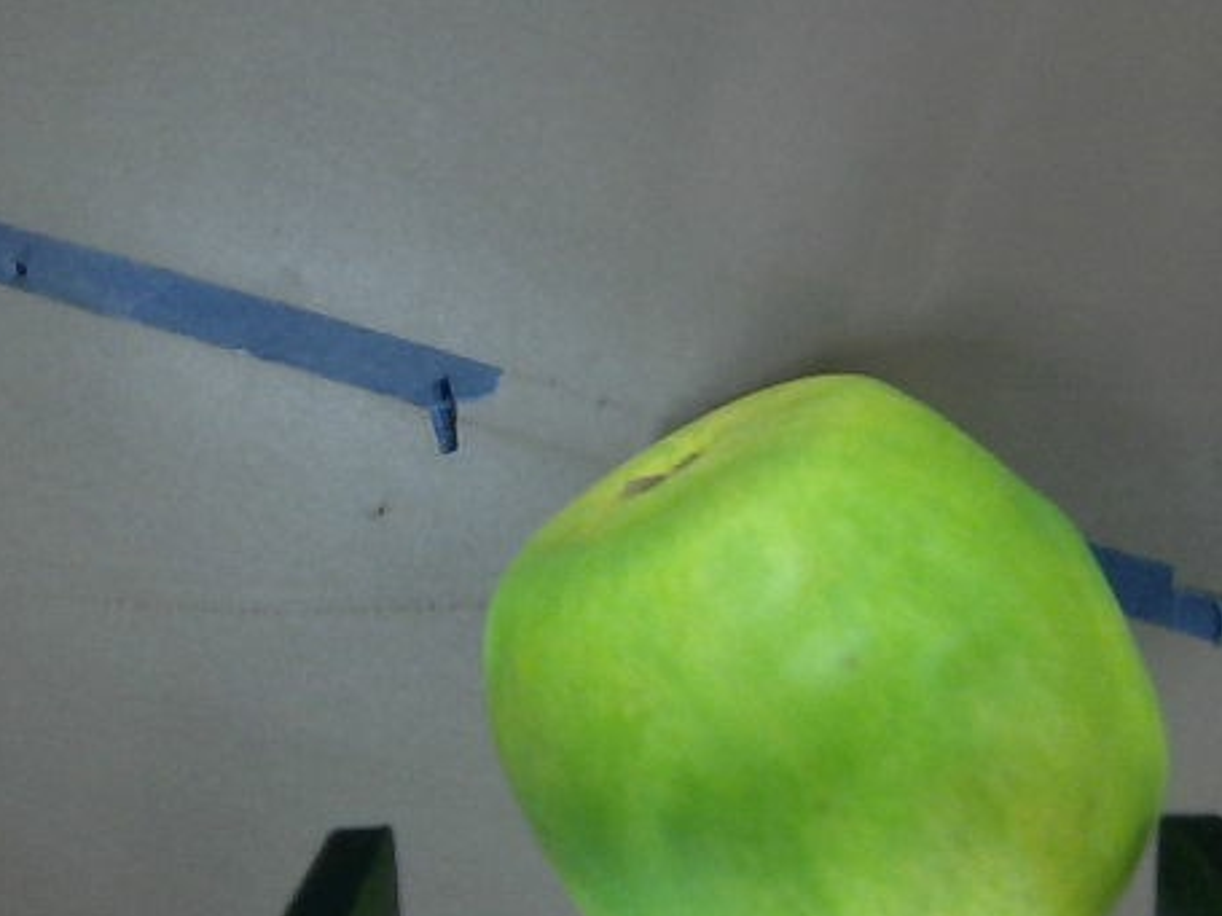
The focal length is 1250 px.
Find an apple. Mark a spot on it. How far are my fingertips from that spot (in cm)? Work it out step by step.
Where the fingertips would meet: at (768, 850), depth ≈ 16.0 cm
Apple: at (828, 734), depth ≈ 12.8 cm
Ahead = object depth - fingertip depth = 12.8 - 16.0 = -3.2 cm
Right of the fingertips ≈ 0.4 cm
Down from the fingertips ≈ -2.3 cm
Total distance = sqrt(ahead^2 + right^2 + down^2) = sqrt((-3.2)^2 + 0.4^2 + (-2.3)^2) = 4.0 cm
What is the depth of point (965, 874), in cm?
12.7
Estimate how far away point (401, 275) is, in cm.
19.6
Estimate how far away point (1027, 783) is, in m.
0.128
